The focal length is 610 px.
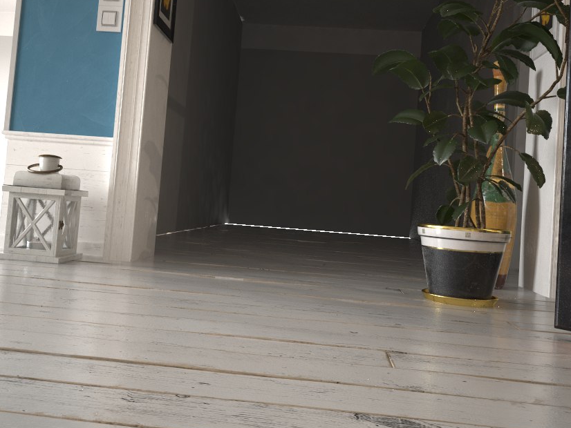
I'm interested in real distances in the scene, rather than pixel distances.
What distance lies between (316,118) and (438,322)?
7.17 meters

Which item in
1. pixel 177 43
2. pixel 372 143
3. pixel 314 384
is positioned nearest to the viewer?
pixel 314 384

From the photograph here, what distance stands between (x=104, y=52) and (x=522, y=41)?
193cm

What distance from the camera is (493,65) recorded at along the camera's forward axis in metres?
2.31

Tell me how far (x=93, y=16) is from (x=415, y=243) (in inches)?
202

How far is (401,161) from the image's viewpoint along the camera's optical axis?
8851 mm

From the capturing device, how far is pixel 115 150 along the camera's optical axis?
292 centimetres

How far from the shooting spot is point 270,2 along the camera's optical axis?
7.93 meters

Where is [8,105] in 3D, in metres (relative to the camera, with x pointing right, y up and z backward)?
(-1.39, 0.54, -3.00)

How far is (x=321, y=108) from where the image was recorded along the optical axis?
8.91m

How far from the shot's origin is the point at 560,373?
4.63 feet

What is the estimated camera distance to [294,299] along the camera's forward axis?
2202mm

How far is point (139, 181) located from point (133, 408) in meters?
2.13

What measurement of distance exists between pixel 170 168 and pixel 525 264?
125 inches

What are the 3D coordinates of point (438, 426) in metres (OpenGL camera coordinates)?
(0.24, -0.33, -0.99)

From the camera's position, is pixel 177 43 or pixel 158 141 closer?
pixel 158 141

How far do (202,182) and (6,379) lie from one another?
231 inches

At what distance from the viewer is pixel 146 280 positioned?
7.72ft

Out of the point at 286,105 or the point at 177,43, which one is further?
the point at 286,105

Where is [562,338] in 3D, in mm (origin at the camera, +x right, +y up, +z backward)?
(807, -362, -1844)

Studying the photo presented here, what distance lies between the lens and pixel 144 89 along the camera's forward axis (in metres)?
2.94

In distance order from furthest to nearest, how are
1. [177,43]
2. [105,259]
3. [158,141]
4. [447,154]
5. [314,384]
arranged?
1. [177,43]
2. [158,141]
3. [105,259]
4. [447,154]
5. [314,384]
